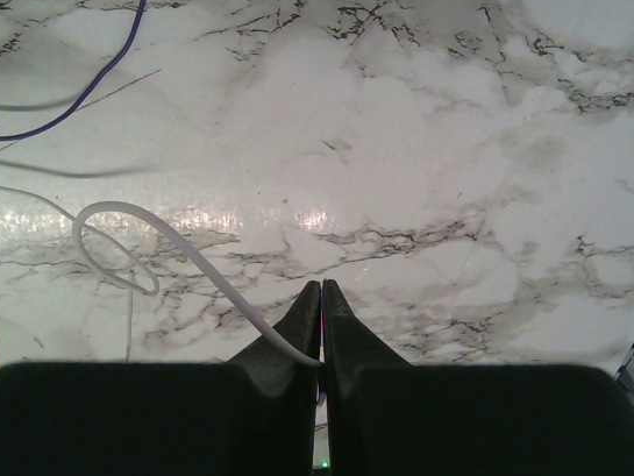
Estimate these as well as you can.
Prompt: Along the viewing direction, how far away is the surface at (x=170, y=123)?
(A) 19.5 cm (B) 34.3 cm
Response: (A) 19.5 cm

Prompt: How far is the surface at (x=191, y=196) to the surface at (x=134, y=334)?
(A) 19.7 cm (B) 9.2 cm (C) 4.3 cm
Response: (B) 9.2 cm

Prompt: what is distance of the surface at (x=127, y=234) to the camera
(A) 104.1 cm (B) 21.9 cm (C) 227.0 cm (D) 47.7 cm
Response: (B) 21.9 cm

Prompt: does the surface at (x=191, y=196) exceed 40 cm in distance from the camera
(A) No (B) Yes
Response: (A) No

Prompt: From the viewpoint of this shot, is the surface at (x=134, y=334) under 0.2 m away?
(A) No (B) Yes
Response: (A) No

